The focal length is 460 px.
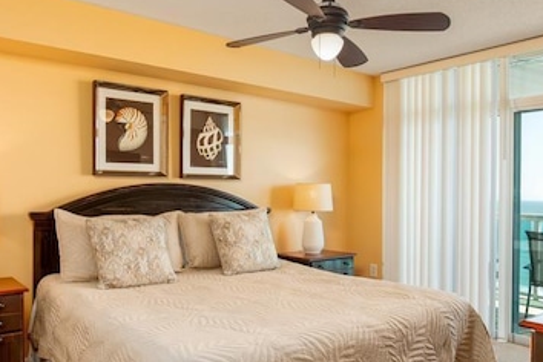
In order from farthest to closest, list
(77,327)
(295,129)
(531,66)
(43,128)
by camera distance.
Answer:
(295,129), (531,66), (43,128), (77,327)

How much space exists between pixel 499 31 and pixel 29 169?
148 inches

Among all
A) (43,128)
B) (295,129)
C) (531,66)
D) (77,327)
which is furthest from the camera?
(295,129)

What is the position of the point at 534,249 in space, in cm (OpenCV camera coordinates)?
(229, 60, 413)

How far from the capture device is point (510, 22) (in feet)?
11.7

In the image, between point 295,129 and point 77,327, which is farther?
point 295,129

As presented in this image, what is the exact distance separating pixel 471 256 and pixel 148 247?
9.67 ft

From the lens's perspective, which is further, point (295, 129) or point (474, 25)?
point (295, 129)

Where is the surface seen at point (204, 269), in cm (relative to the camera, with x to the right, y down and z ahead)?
(-53, 69, 363)

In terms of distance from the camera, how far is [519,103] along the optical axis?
4.12 meters

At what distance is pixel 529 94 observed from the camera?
13.4 feet

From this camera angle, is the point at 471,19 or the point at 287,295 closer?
the point at 287,295

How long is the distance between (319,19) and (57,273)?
2.48 metres

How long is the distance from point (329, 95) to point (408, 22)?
87.6 inches

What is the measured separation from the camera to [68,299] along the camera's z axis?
2646mm

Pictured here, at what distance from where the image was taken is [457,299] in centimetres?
278

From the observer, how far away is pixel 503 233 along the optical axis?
13.6 feet

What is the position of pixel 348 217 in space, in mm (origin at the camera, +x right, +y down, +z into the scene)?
(895, 419, 5439)

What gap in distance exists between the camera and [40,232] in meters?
3.26

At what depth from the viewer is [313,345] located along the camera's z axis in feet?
6.66

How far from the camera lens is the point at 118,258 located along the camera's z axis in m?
2.92

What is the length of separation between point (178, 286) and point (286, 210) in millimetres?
2032

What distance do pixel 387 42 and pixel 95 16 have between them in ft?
7.73
